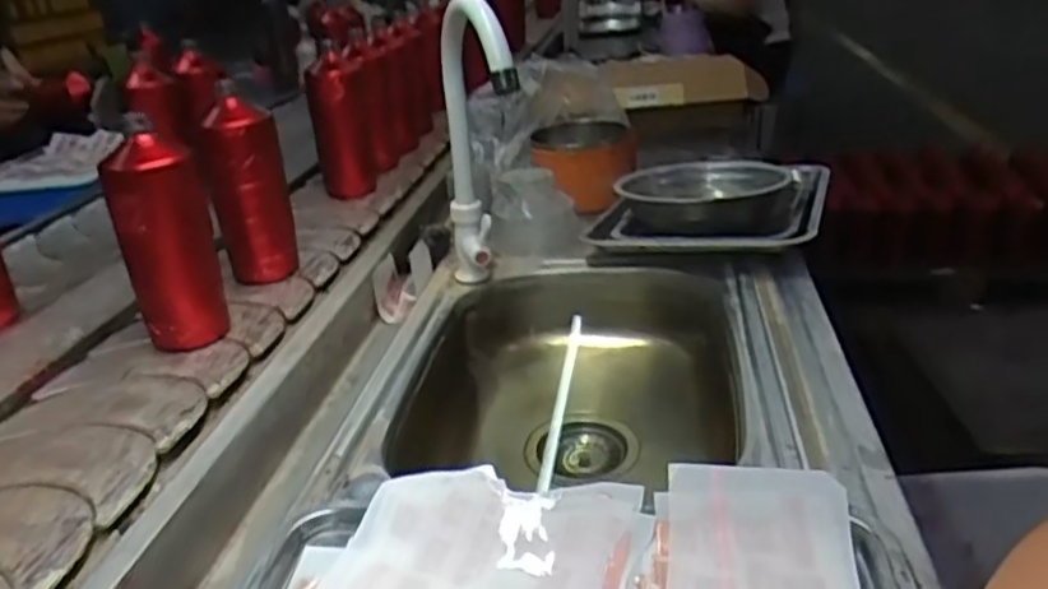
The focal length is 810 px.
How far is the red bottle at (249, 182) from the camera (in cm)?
85.6
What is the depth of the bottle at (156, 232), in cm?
73.2
